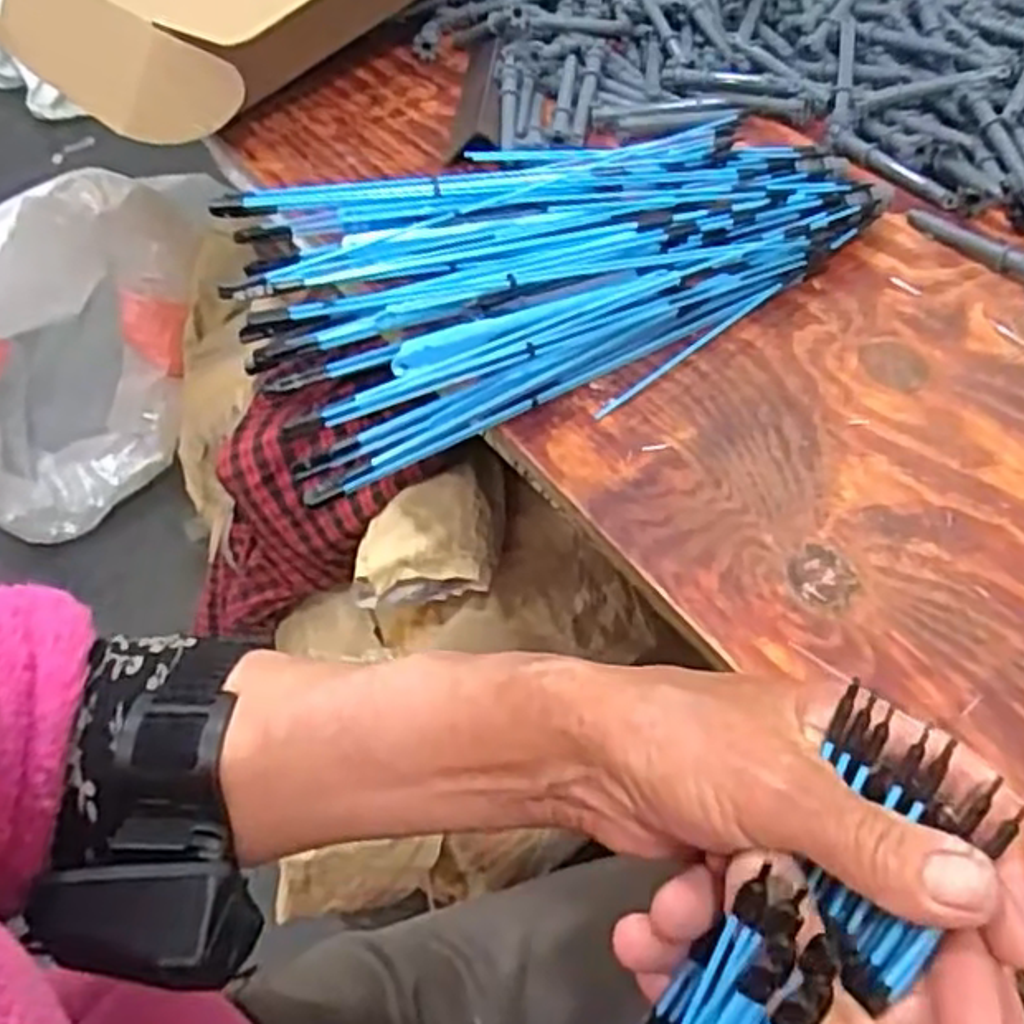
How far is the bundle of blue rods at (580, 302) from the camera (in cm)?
53.3
